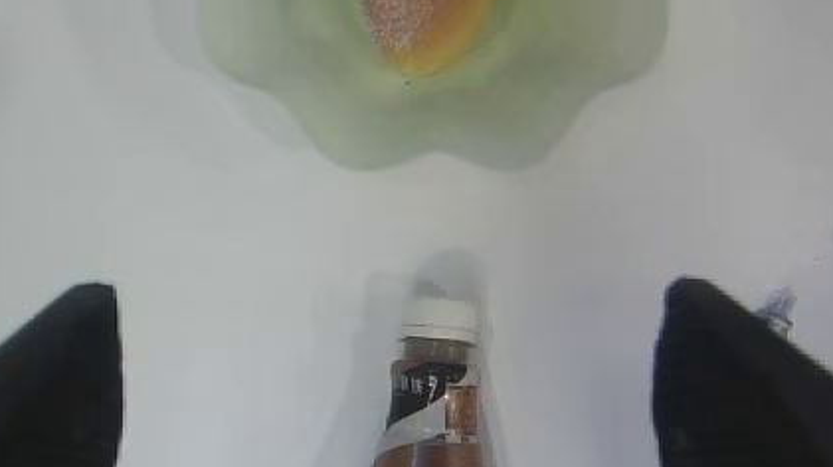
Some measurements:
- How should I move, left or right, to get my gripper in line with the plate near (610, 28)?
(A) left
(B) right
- (B) right
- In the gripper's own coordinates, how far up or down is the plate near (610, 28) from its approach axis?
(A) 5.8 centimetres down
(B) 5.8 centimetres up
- (A) 5.8 centimetres down
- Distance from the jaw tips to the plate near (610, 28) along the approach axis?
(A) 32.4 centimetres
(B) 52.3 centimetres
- (A) 32.4 centimetres
